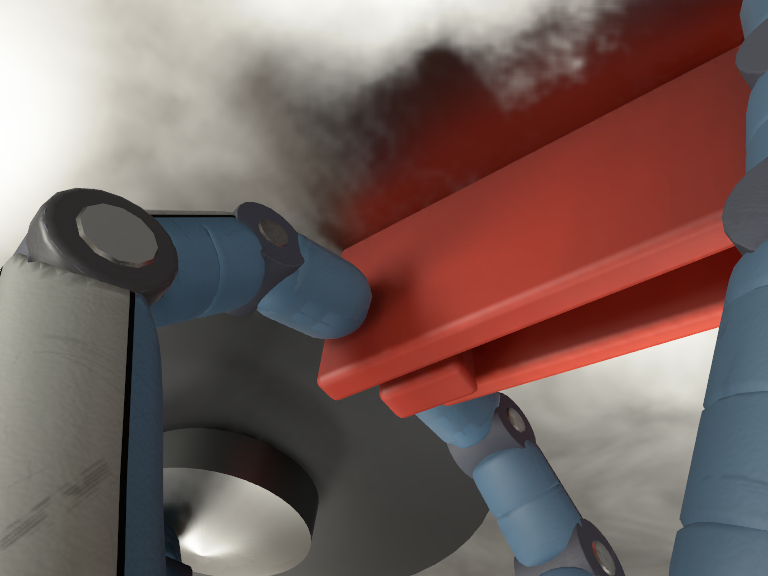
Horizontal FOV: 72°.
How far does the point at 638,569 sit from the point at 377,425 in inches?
6.45

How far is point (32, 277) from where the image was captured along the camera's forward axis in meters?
0.060

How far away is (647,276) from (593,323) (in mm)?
17

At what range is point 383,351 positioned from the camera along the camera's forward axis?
10.5cm

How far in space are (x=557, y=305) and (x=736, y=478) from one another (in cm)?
5.1

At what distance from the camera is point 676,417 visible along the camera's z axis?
0.182 m

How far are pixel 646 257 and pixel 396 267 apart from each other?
0.182ft

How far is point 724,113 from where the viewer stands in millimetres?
98

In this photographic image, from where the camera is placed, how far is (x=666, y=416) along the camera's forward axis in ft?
0.598

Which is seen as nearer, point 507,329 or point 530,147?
point 507,329

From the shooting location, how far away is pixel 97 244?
6.5cm

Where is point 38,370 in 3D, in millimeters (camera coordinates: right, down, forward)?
(-34, 8, 53)

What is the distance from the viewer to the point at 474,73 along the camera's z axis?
12.1cm

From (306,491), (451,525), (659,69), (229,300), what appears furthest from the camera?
(451,525)

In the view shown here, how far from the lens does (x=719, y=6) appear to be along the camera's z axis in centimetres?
10.9

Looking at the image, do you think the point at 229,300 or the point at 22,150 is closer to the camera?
the point at 229,300

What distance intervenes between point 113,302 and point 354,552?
191 mm

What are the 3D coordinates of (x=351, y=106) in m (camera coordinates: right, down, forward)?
(-0.008, -0.044, 0.127)

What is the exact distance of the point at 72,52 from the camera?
0.410ft

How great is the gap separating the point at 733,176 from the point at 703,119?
20 mm

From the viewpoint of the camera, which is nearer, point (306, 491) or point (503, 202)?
point (503, 202)

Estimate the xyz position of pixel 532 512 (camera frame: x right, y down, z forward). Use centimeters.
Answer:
(3.3, 5.0, 11.7)

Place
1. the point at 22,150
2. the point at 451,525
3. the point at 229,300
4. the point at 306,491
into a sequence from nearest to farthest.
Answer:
the point at 229,300
the point at 22,150
the point at 306,491
the point at 451,525
